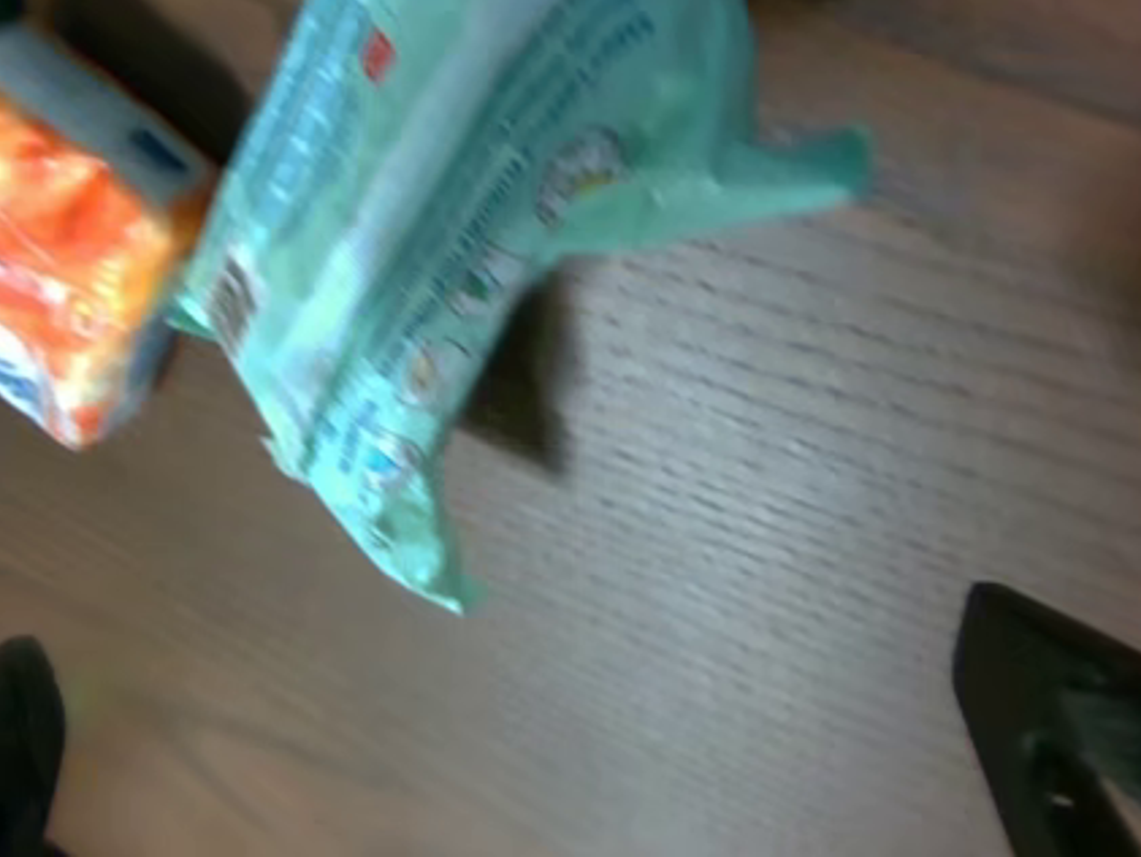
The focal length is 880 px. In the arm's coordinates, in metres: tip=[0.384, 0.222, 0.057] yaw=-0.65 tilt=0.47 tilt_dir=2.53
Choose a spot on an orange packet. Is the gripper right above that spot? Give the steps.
Orange packet: at (58, 196)
Where the gripper would land: (662, 416)
Offset right in the picture ~ -0.103 m
Offset up in the picture ~ 0.033 m
Picture right, in the arm's axes = (cos(yaw), sin(yaw)) = (cos(-0.65), sin(-0.65)) = (0.796, -0.605)
Picture up, in the arm's axes = (-sin(yaw), cos(yaw)) = (0.605, 0.796)
Move = offset right * picture right + offset up * picture up = -0.103 * (0.796, -0.605) + 0.033 * (0.605, 0.796) = (-0.062, 0.089) m
Goal = tip + move = (0.384, 0.222) + (-0.062, 0.089) = (0.322, 0.311) m
Distance to move = sqrt((-0.062)**2 + 0.089**2) = 0.108 m
Lined up (within 0.02 m)? 0.108 >= 0.02, so no
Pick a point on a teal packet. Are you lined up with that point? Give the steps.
Teal packet: at (502, 126)
Where the gripper would land: (662, 416)
Offset right in the picture ~ -0.011 m
Offset up in the picture ~ 0.054 m
Picture right, in the arm's axes = (cos(yaw), sin(yaw)) = (cos(-0.65), sin(-0.65)) = (0.796, -0.605)
Picture up, in the arm's axes = (-sin(yaw), cos(yaw)) = (0.605, 0.796)
Move = offset right * picture right + offset up * picture up = -0.011 * (0.796, -0.605) + 0.054 * (0.605, 0.796) = (0.024, 0.050) m
Goal = tip + move = (0.384, 0.222) + (0.024, 0.050) = (0.408, 0.272) m
Distance to move = sqrt(0.024**2 + 0.050**2) = 0.055 m
Lined up (within 0.02 m)? 0.055 >= 0.02, so no
